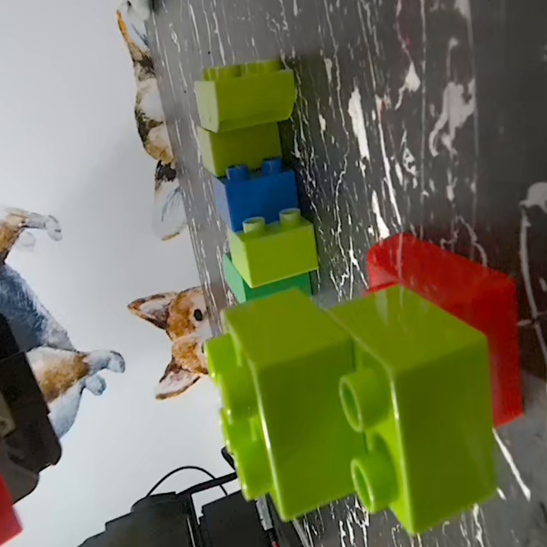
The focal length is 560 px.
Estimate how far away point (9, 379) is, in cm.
21.4
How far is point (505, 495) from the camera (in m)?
0.14
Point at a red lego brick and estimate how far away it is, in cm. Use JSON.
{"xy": [472, 291], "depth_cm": 11.7}
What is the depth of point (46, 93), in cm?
72.6
